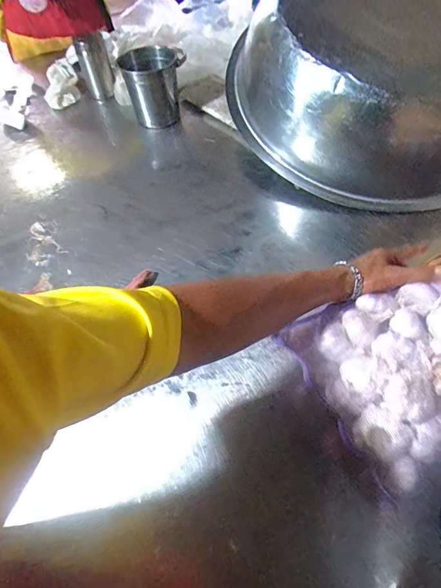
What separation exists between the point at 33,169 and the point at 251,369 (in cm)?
74.4

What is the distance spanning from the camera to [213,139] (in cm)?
84.5

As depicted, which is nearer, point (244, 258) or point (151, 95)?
point (244, 258)

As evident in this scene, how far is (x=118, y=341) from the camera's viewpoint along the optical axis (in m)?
0.249

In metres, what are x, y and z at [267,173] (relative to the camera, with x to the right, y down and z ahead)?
(0.101, -0.255, 0.762)

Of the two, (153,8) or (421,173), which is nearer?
(421,173)

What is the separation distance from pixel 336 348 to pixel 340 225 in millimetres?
331

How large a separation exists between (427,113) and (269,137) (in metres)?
0.283

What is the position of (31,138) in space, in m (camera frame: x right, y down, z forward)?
(-0.447, -0.368, 0.848)

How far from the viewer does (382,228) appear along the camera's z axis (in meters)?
0.660

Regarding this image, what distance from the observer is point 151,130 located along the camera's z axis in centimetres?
87.6

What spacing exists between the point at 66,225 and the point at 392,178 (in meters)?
0.647

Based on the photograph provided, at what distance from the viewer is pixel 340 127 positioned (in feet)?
2.004

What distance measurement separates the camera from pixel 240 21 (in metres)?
0.952

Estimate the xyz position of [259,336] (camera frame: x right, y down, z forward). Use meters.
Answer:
(0.043, 0.047, 0.395)

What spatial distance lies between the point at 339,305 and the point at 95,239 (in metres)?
0.479

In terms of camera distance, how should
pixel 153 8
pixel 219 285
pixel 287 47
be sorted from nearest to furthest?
pixel 219 285, pixel 287 47, pixel 153 8

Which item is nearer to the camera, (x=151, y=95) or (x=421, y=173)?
(x=421, y=173)

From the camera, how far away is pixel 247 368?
525mm

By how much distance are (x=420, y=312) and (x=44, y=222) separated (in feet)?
2.192

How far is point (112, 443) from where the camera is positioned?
1.575 ft

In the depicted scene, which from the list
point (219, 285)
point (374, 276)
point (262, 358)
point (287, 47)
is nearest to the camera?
point (219, 285)

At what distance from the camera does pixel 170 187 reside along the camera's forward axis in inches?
31.52
